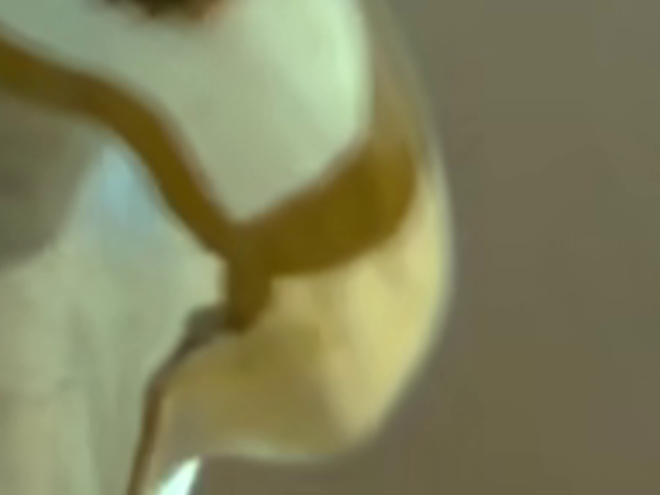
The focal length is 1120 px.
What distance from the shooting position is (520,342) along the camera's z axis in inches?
17.72

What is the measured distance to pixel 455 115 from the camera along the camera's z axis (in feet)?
1.218

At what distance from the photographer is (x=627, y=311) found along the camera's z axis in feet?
1.477

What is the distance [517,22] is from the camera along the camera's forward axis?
35.3 cm

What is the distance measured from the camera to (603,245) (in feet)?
1.390

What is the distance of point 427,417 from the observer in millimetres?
470

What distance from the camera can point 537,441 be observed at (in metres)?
0.493

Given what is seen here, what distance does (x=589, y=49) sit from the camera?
1.198 ft

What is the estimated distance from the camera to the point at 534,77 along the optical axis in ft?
1.207
